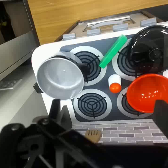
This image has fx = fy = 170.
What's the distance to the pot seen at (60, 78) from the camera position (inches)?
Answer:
20.0 in
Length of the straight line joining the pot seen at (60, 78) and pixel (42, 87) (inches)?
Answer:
2.5 in
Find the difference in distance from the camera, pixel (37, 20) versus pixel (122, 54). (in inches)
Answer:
20.3 in
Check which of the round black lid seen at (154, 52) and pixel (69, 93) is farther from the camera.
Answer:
pixel (69, 93)
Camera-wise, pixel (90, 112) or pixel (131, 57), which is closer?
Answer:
pixel (131, 57)
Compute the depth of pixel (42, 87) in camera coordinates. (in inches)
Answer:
18.7 in
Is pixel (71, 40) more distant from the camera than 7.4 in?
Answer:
yes
